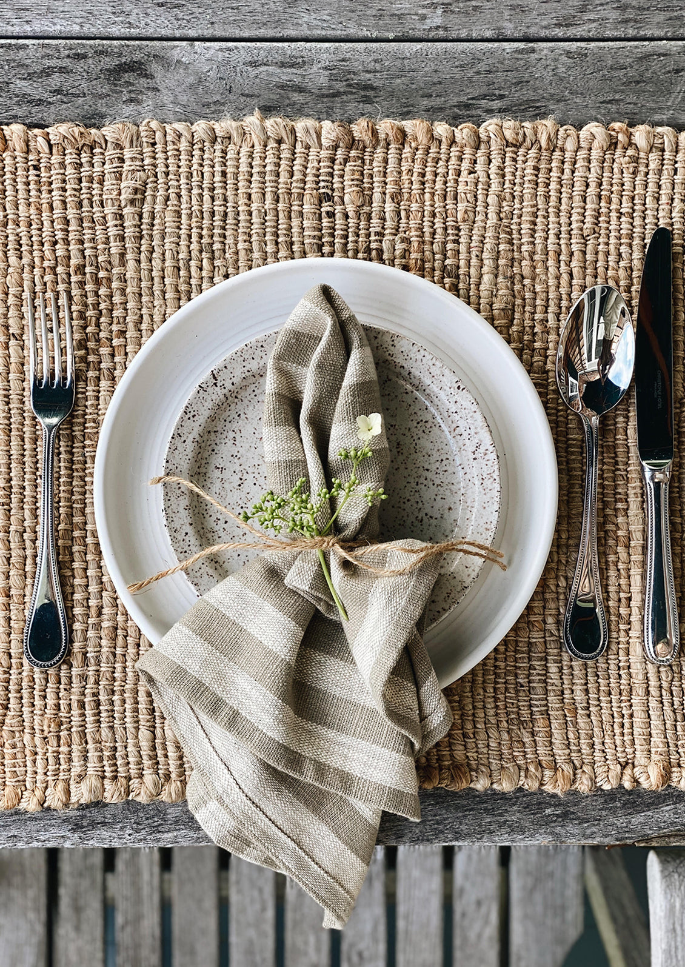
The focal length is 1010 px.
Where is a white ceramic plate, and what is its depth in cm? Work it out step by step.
Location: (268, 312)
Endpoints: (110, 413), (554, 463)
Size in the image = sqrt((554 - 110)^2 + (463 - 413)^2) = 447 px
Actual size: about 25.4 cm
Depth = focal length * actual size / size in the image = 1010 * 25.4 / 447 = 57.4 cm
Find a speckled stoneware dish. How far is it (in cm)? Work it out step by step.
Location: (416, 474)
Endpoints: (167, 456), (497, 465)
Size in the image = sqrt((497 - 167)^2 + (465 - 456)^2) = 330 px
Actual size: about 19.0 cm
Depth = focal length * actual size / size in the image = 1010 * 19.0 / 330 = 58.2 cm
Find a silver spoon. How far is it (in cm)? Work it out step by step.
Location: (591, 398)
Endpoints: (585, 659), (600, 285)
Size in the image = sqrt((600 - 585)^2 + (659 - 285)^2) = 374 px
Actual size: about 21.8 cm
Depth = focal length * actual size / size in the image = 1010 * 21.8 / 374 = 58.9 cm
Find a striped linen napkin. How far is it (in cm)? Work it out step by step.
Location: (292, 653)
Endpoints: (326, 290), (326, 924)
Size in the image = 924 - 290 = 634 px
Actual size: about 34.1 cm
Depth = focal length * actual size / size in the image = 1010 * 34.1 / 634 = 54.3 cm
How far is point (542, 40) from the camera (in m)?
0.61
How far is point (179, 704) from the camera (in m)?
0.56
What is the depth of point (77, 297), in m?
0.59
